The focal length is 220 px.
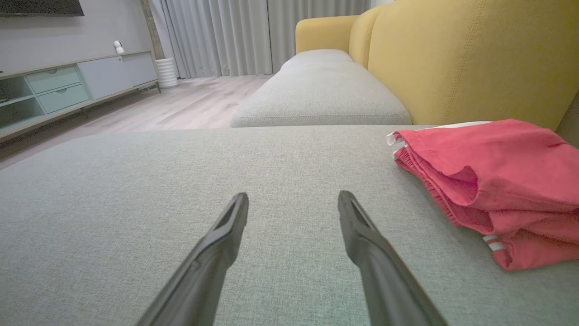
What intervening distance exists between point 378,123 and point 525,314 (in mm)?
567

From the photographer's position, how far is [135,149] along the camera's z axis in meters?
0.401

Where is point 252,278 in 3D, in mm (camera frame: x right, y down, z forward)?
(-31, 80, 182)

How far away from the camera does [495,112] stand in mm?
510

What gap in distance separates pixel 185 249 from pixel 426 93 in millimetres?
688

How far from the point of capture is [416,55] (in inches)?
26.55

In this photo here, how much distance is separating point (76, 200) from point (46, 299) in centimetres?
14.1

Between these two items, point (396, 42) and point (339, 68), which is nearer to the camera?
point (396, 42)

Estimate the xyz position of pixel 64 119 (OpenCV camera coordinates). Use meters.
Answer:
(-2.156, -0.590, 2.035)

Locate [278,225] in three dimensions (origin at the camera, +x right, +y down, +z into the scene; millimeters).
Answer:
(-11, 44, 221)

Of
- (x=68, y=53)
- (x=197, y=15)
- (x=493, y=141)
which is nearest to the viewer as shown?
(x=493, y=141)

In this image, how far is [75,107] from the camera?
1.865 metres

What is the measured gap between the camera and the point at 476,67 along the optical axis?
47.8cm

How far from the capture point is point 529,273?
16.7cm

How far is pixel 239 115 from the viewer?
27.84 inches

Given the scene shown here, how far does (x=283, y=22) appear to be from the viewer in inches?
128.59

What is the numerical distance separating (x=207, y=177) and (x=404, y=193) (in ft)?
0.792

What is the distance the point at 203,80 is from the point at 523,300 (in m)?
4.066

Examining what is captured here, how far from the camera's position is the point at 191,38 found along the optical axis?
347.3 cm

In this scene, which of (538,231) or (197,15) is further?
(197,15)

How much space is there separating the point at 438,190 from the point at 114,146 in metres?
0.534

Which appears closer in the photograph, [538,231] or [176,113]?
[538,231]

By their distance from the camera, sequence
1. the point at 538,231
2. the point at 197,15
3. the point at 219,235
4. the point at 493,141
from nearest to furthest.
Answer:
the point at 219,235 → the point at 538,231 → the point at 493,141 → the point at 197,15
